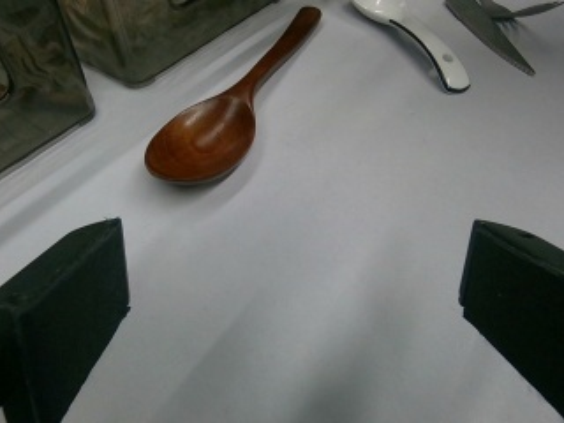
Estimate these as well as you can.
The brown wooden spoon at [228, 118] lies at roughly 17.8 centimeters from the camera.
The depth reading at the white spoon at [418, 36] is 23.4 centimeters.
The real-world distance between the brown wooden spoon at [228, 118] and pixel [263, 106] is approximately 3.4 centimeters.
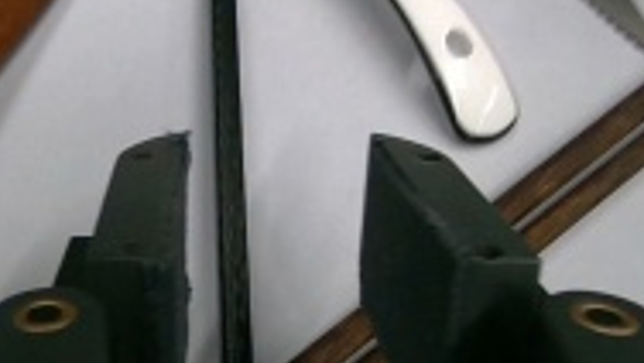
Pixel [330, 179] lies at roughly 15.0 centimeters from the camera.
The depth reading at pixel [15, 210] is 13.1 centimeters.
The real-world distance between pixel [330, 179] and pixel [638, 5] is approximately 9.9 centimeters.
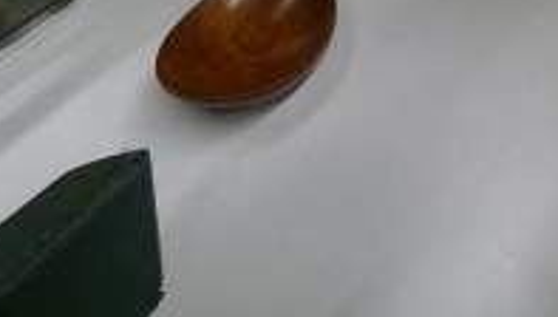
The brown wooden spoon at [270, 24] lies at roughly 17.7 centimeters from the camera.
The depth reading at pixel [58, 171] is 16.7 centimeters.
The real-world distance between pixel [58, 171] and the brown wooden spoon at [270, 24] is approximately 6.8 centimeters.
